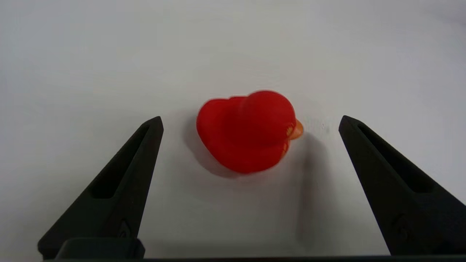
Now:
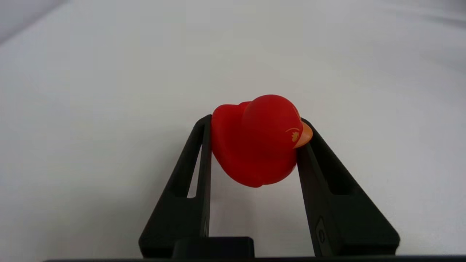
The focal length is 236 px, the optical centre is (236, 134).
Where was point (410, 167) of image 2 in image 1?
[416, 130]
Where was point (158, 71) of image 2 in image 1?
[116, 27]
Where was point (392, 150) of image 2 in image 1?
[395, 111]
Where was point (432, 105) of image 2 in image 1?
[435, 62]
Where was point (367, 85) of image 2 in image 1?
[362, 41]
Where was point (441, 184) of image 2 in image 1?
[450, 147]
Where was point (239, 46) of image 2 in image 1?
[215, 0]
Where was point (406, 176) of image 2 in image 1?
[412, 139]
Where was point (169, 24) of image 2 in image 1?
out of view
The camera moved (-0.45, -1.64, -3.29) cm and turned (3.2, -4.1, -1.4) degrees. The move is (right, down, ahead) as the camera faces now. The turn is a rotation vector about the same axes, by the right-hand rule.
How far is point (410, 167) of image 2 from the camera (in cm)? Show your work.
In image 1: (416, 130)
Lens distortion: small
With the camera's turn undone = (416, 130) rotated by (-3.2, 4.1, 1.4) degrees = (444, 148)
Shift in x = 444 - 410 = 34 px
Pixels from centre = 444 - 236 = 208 px
Depth = (focal length * move right - pixels from centre * move ahead) / shift = (236 * (-0.45) - 208 * (-3.29)) / 34 = (-106.2 - (-684.32)) / 34 = 578.12 / 34 = 17.0 cm
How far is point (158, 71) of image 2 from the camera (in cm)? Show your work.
In image 1: (116, 27)
Lens distortion: small
With the camera's turn undone = (116, 27) rotated by (-3.2, 4.1, 1.4) degrees = (141, 43)
Shift in y = 43 - 71 = -28 px
Pixels from centre = 43 - 134 = -91 px
Depth = (focal length * move down - pixels from centre * move ahead) / shift = (236 * (-1.64) - (-91) * (-3.29)) / (-28) = (-387.04 - 299.39) / (-28) = -686.43 / (-28) = 24.5 cm
